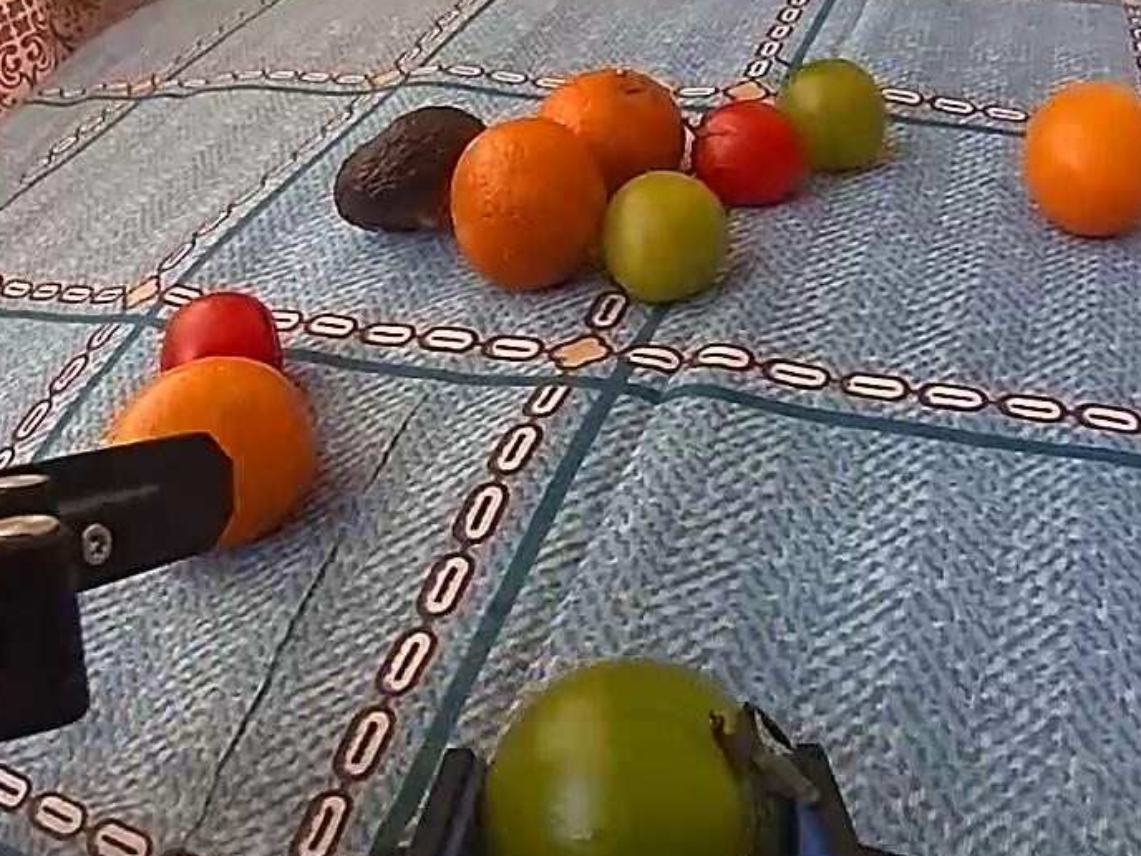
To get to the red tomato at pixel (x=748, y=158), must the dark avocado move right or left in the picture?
right

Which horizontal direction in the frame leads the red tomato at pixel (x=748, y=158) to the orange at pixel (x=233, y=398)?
left

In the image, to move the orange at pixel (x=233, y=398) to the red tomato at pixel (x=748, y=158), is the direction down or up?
up

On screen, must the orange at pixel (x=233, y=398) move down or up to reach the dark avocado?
up

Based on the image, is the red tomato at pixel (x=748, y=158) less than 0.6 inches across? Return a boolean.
false

